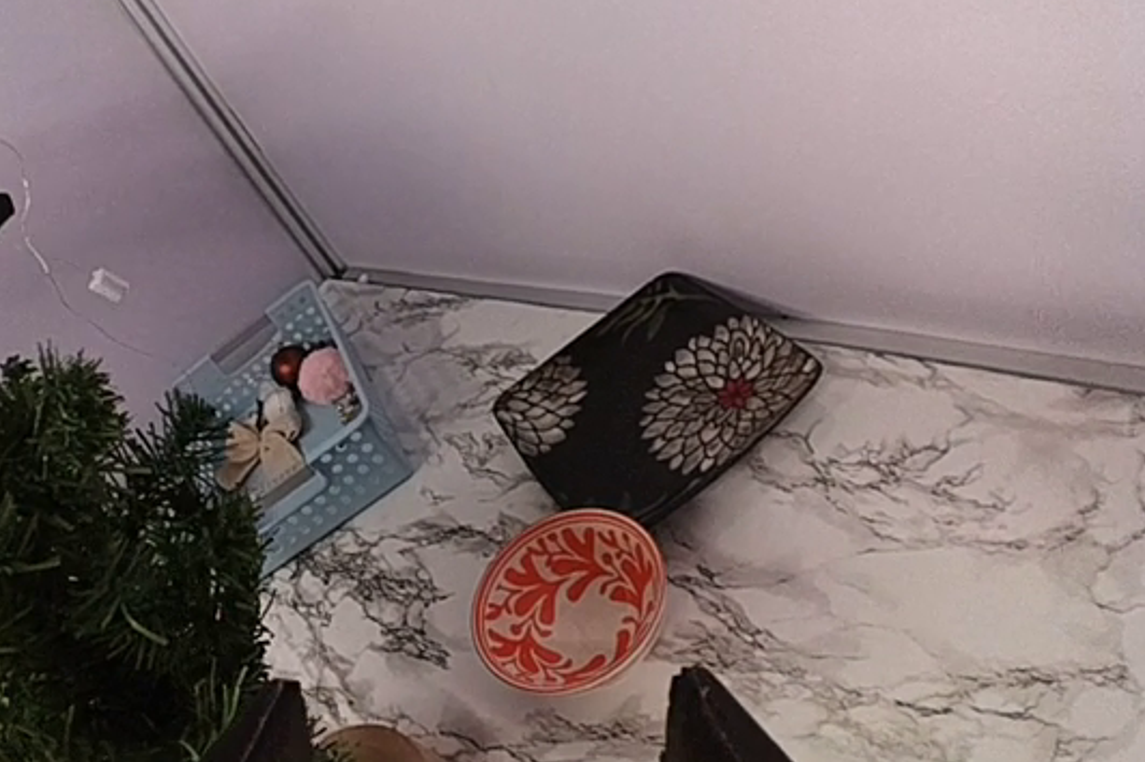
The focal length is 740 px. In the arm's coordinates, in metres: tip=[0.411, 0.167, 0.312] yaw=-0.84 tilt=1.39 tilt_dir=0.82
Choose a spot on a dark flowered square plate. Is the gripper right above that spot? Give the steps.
Dark flowered square plate: pixel (625, 425)
Spot straight below the gripper: below the image
Offset right in the image: about -0.028 m
Offset up in the image: about 0.338 m
Image right, in the arm's axes = (cos(yaw), sin(yaw)) = (cos(-0.84), sin(-0.84)) = (0.667, -0.745)
Image up, in the arm's axes = (-sin(yaw), cos(yaw)) = (0.745, 0.667)
Move = offset right * image right + offset up * image up = -0.028 * (0.667, -0.745) + 0.338 * (0.745, 0.667) = (0.233, 0.246) m
New position = tip + move = (0.411, 0.167) + (0.233, 0.246) = (0.644, 0.413) m
Distance to move = sqrt(0.233^2 + 0.246^2) = 0.339 m
Lined up (within 0.02 m)? 0.339 >= 0.02, so no
